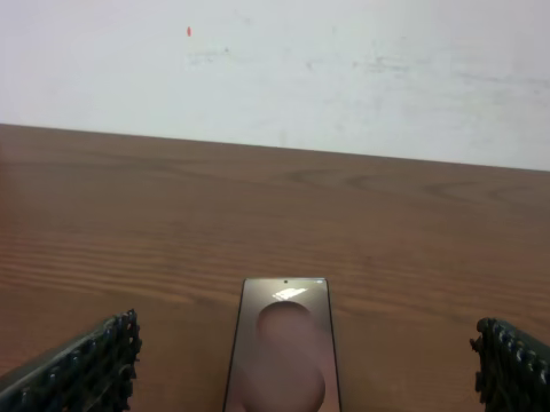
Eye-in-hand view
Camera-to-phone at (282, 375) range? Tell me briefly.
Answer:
The depth is 0.261 m.
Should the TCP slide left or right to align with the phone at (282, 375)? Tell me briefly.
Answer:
Left, as far as I can tell.
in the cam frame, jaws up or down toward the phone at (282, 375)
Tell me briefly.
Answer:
In the picture, down.
